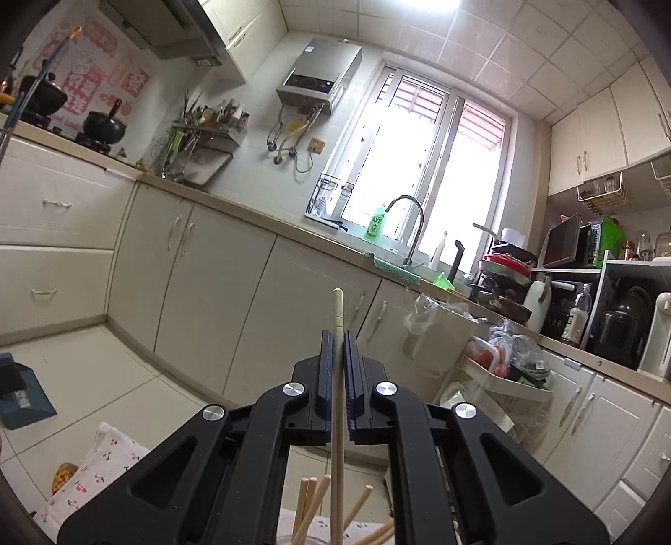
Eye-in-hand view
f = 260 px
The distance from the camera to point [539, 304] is 896 mm.
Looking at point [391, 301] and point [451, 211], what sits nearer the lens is point [391, 301].
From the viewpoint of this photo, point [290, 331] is 855 mm away.
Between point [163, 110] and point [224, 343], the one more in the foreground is point [224, 343].
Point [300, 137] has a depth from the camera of 1377 mm.
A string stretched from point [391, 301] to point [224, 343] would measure 617 mm.
